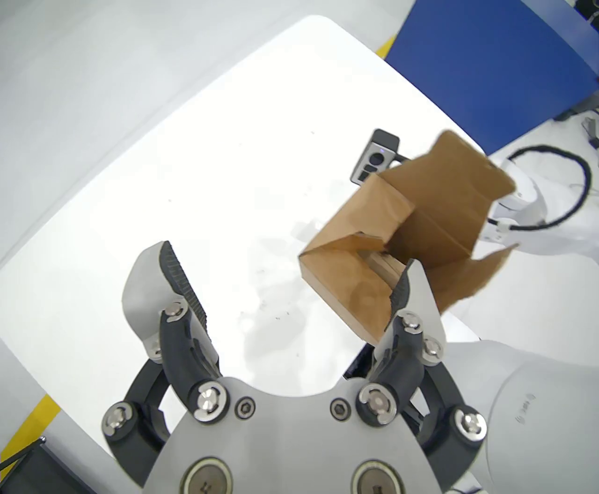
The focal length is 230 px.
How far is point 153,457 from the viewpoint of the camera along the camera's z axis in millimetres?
61

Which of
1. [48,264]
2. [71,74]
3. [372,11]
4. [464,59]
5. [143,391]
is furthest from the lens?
[372,11]

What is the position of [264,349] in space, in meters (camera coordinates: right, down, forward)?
(-0.048, 0.168, 0.387)

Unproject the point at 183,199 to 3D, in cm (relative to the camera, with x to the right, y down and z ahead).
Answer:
(-20.3, -9.9, 41.3)

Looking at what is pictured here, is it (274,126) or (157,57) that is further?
(157,57)

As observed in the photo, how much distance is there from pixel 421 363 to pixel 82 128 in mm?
1695

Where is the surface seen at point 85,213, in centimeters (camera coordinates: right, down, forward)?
(-36.6, -7.2, 38.0)

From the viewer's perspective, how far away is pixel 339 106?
1.636ft

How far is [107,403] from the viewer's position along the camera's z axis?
0.333 m

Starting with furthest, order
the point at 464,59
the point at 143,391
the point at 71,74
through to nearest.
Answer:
1. the point at 71,74
2. the point at 464,59
3. the point at 143,391

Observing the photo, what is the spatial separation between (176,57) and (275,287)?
1614 mm

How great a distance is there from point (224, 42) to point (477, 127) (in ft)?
4.864

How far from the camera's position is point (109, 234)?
382 mm

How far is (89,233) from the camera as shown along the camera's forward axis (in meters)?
0.376

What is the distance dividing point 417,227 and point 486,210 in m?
0.045

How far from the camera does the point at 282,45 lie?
505 mm

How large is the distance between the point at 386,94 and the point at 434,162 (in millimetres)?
540

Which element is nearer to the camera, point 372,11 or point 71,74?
point 71,74

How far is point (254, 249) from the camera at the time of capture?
42.1 centimetres

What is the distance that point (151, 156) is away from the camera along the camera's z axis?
41.3cm

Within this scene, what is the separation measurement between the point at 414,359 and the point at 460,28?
1.106 meters

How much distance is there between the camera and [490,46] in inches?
25.30

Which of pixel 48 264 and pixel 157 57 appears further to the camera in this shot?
pixel 157 57
